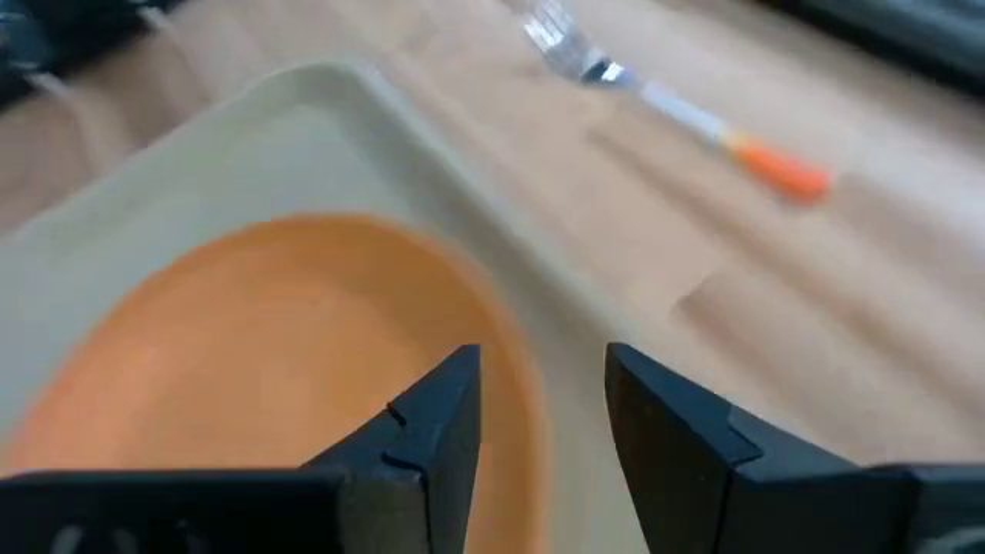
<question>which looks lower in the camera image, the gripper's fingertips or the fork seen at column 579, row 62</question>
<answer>The gripper's fingertips.</answer>
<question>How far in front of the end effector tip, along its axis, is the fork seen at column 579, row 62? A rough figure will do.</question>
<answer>Approx. 25 centimetres.</answer>
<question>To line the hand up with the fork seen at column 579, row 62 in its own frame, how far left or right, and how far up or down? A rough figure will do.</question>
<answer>Right 4 centimetres, up 7 centimetres.</answer>
